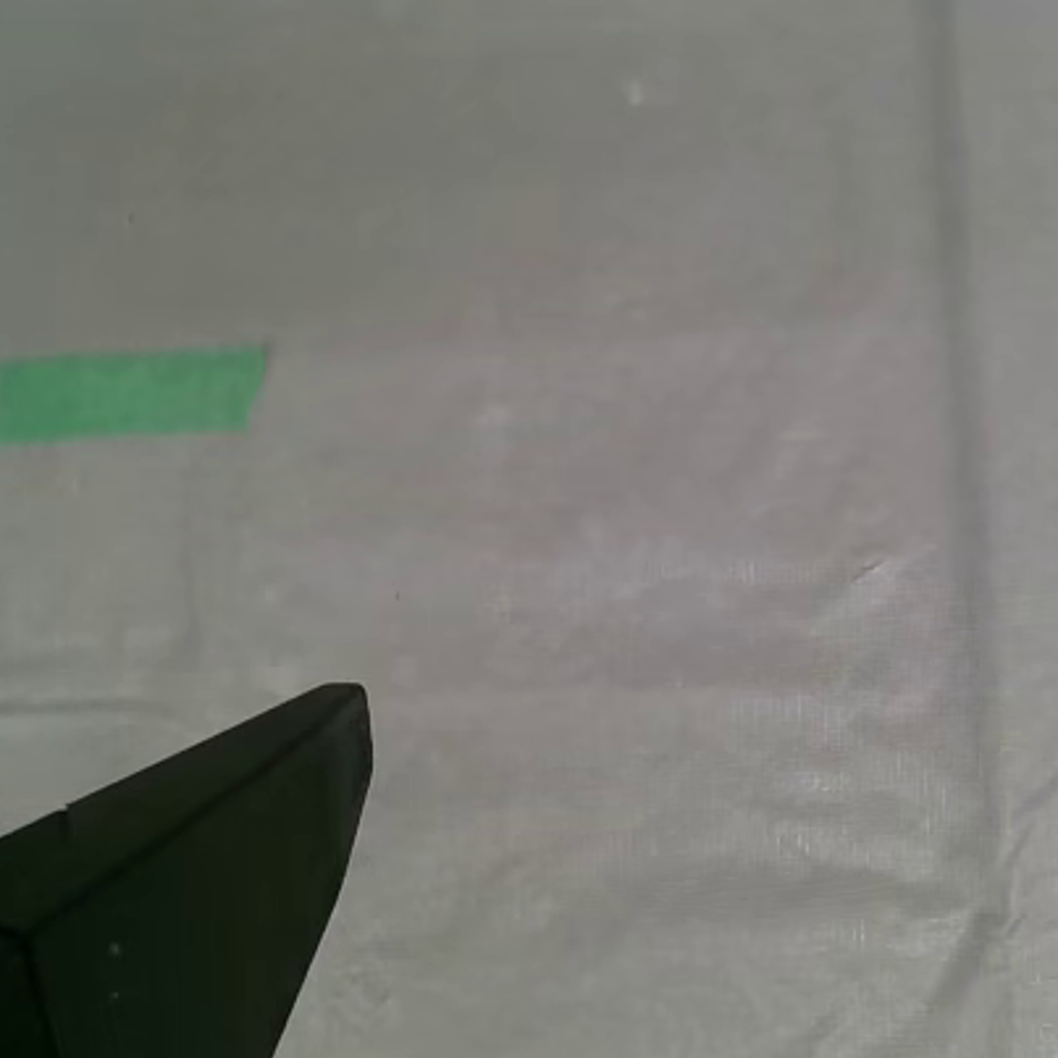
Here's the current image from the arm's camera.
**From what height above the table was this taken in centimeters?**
24.1 cm

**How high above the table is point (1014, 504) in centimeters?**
0.0 cm

